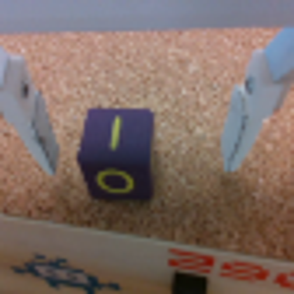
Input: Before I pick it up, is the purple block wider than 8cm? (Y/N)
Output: N
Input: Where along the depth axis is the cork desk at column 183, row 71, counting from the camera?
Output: ~26cm
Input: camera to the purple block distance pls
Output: ~18cm
